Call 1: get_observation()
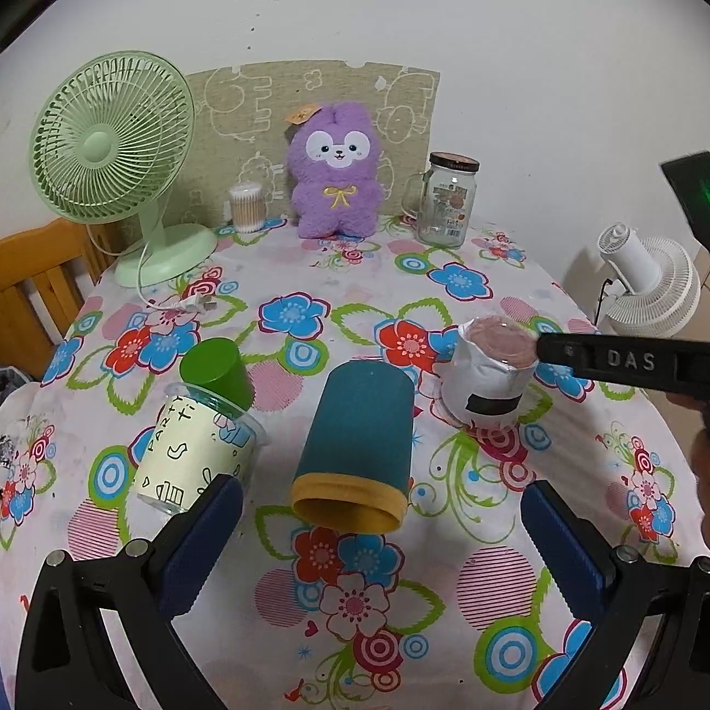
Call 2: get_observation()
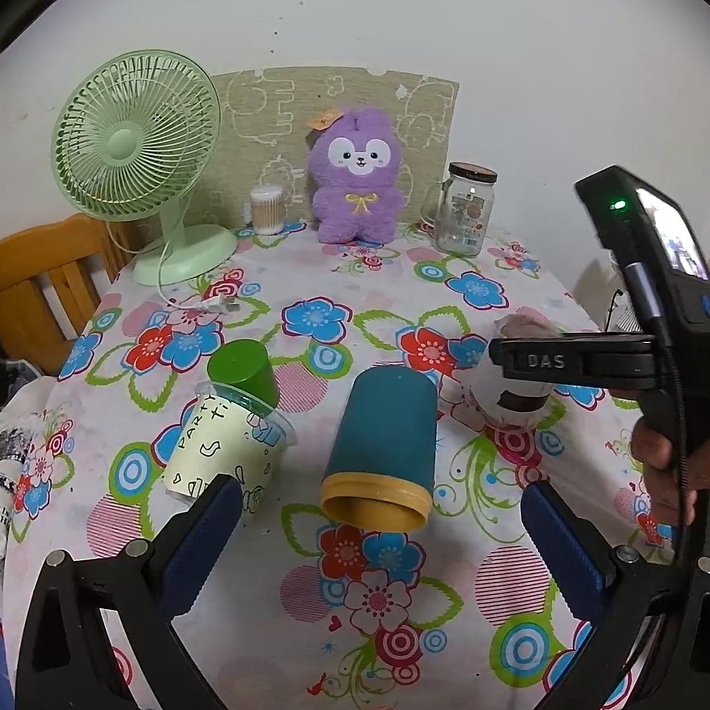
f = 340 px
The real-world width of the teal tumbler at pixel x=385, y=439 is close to 6.4cm.
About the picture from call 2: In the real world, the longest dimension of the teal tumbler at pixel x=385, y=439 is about 11.4cm.
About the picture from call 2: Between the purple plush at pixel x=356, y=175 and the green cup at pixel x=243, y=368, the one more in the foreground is the green cup.
